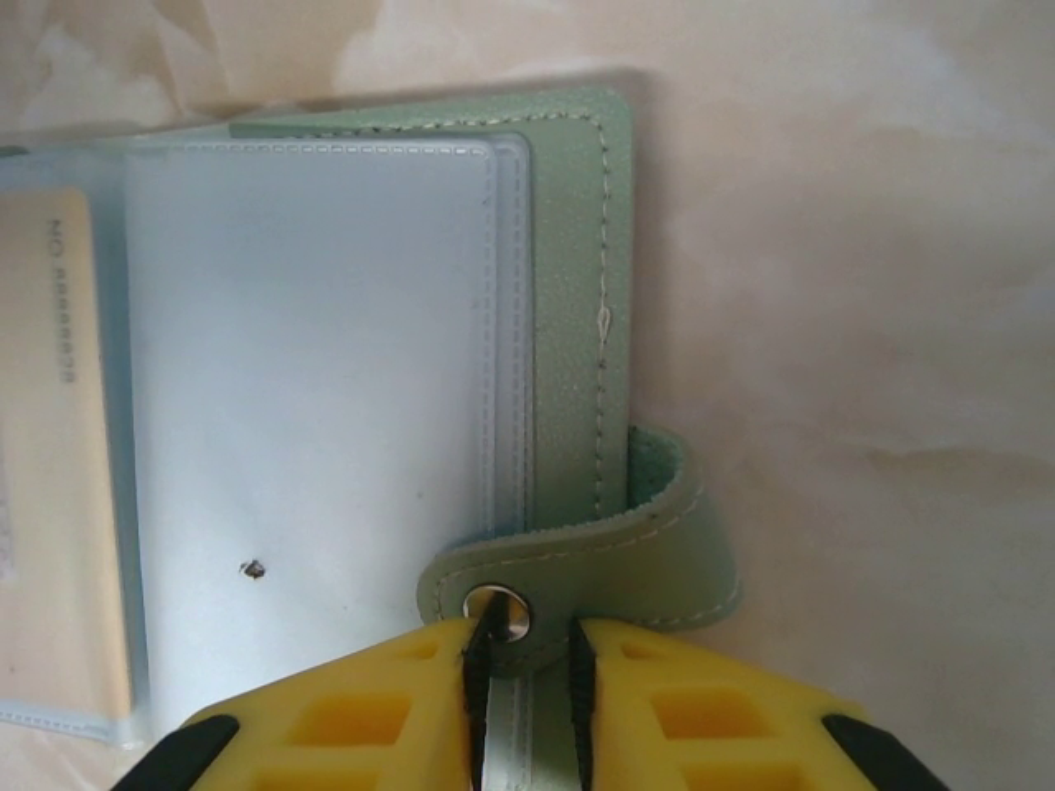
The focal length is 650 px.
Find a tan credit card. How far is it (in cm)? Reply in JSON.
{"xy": [63, 658], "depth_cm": 11.0}
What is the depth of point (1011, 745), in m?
0.08
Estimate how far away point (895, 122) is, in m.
0.08
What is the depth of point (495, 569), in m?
0.09
